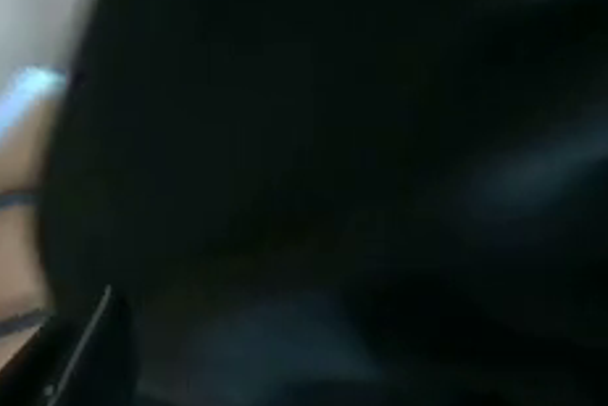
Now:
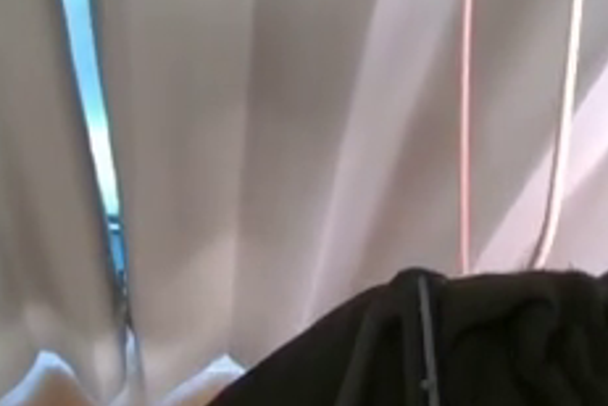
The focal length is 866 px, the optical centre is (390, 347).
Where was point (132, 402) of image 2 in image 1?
out of view
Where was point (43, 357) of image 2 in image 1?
out of view
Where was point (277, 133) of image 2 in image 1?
out of view
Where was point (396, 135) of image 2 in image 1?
out of view
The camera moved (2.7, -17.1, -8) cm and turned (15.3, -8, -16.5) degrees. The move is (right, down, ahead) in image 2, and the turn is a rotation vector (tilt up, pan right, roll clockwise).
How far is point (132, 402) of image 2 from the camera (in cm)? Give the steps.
Same point in image 1: out of view, so can't triangulate
Estimated depth ≈ 134.0 cm
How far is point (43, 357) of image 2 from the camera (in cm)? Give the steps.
Same point in image 1: out of view, so can't triangulate
Estimated depth ≈ 134.5 cm
